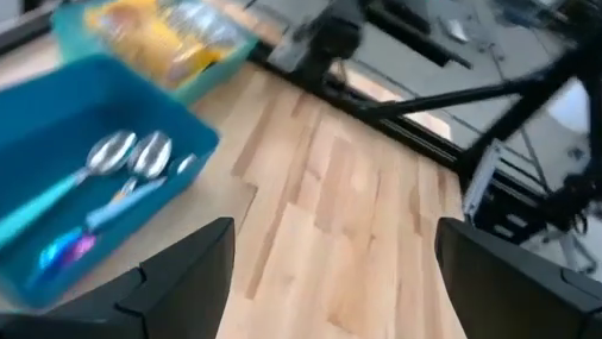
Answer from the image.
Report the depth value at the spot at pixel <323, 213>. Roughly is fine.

It's roughly 21 inches from the lens.

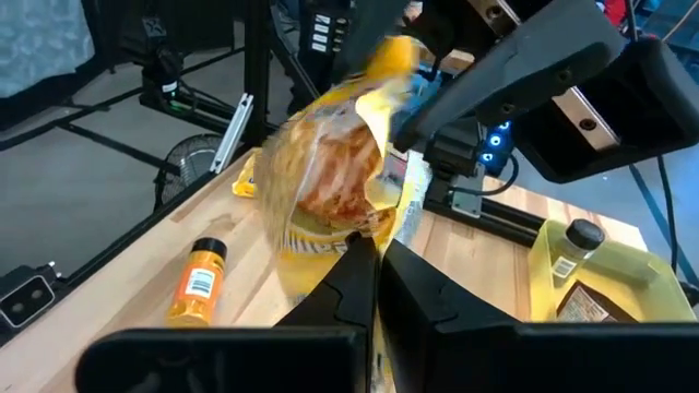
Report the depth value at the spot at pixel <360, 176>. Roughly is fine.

It's roughly 4 inches from the lens.

